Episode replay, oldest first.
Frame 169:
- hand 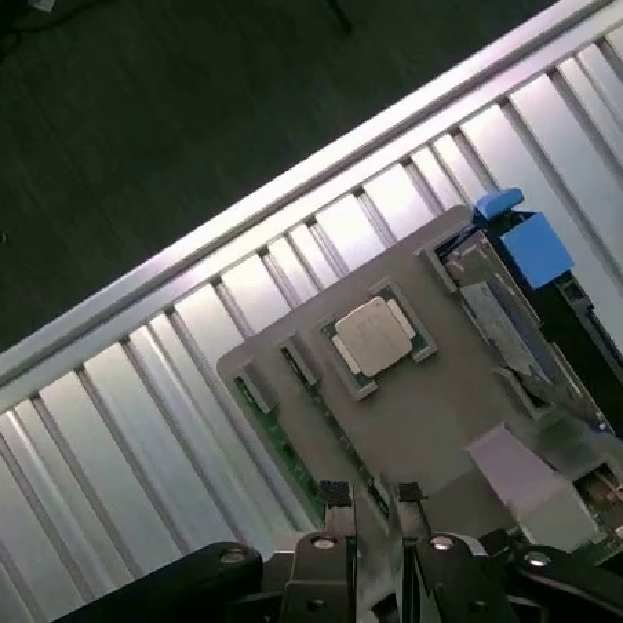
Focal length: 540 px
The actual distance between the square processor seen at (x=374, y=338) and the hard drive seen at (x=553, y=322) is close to 15 cm.
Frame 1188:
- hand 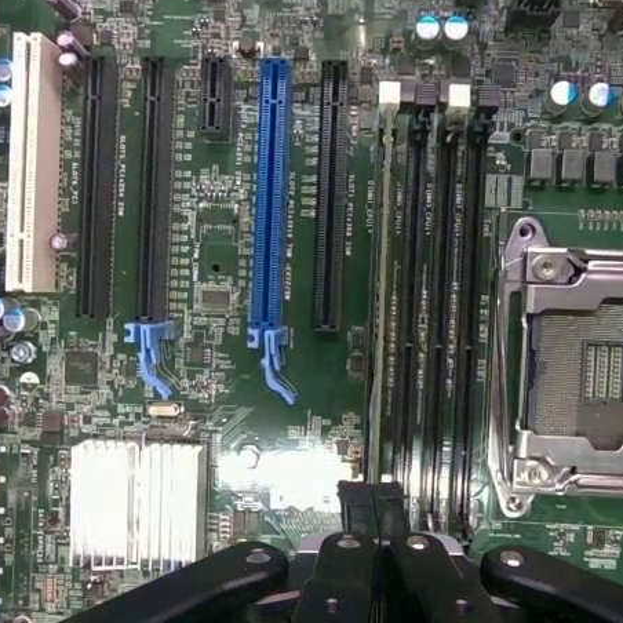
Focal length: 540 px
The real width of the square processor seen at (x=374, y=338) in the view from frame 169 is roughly 5 cm.
